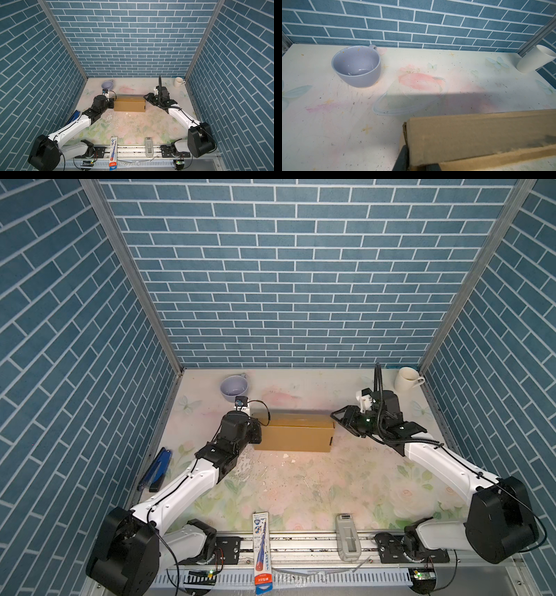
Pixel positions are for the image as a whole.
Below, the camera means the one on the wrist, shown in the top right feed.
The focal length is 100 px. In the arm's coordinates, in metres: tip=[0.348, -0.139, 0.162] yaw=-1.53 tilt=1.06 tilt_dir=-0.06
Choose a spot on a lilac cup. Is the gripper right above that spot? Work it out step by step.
Lilac cup: at (357, 66)
Where the gripper would land: (404, 153)
Offset right in the image ≈ -0.176 m
Offset up in the image ≈ 0.242 m
Image right, in the arm's axes = (cos(yaw), sin(yaw)) = (cos(-1.53), sin(-1.53)) = (0.041, -0.999)
Image up, in the arm's axes = (-sin(yaw), cos(yaw)) = (0.999, 0.041)
Move = offset right × image right + offset up × image up = -0.176 × (0.041, -0.999) + 0.242 × (0.999, 0.041) = (0.235, 0.186) m
Target = tip + move = (0.348, -0.139) + (0.235, 0.186) = (0.583, 0.047) m
Distance to move = √(0.235² + 0.186²) = 0.300 m
Lined up (within 0.02 m)? 0.300 ≥ 0.02, so no
